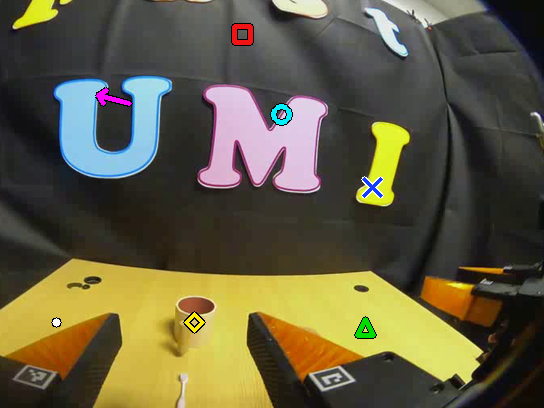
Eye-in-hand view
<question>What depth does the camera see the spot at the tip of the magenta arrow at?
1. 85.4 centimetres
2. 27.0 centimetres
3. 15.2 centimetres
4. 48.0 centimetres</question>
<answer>4. 48.0 centimetres</answer>
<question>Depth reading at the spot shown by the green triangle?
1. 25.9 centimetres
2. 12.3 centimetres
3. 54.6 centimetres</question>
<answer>3. 54.6 centimetres</answer>
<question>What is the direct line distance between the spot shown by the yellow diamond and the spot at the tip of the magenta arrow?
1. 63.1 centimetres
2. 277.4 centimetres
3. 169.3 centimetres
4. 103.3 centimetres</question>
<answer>1. 63.1 centimetres</answer>
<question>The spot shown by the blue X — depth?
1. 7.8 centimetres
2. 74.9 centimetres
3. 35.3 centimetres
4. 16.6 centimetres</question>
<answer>2. 74.9 centimetres</answer>
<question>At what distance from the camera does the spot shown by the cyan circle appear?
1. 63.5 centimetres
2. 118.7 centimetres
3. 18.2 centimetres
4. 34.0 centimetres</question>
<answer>1. 63.5 centimetres</answer>
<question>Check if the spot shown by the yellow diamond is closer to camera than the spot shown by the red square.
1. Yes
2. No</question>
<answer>1. Yes</answer>
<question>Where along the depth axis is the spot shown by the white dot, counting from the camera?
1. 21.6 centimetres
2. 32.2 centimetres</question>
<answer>2. 32.2 centimetres</answer>
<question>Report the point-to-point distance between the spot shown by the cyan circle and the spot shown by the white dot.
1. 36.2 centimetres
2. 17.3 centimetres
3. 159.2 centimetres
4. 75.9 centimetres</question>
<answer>4. 75.9 centimetres</answer>
